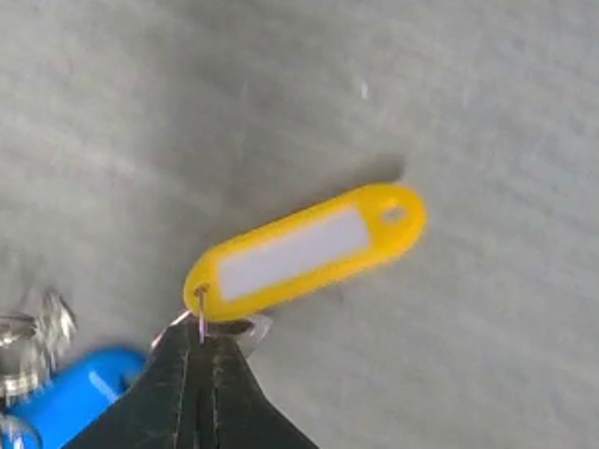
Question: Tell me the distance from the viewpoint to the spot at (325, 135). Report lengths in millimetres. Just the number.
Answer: 151

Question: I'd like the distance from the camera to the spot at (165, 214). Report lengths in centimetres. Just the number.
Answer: 16

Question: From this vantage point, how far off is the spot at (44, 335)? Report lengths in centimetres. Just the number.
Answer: 17

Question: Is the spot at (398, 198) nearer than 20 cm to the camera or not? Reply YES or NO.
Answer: YES.

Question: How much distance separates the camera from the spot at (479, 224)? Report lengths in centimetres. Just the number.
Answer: 16

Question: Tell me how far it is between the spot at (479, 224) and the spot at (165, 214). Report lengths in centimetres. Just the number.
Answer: 6

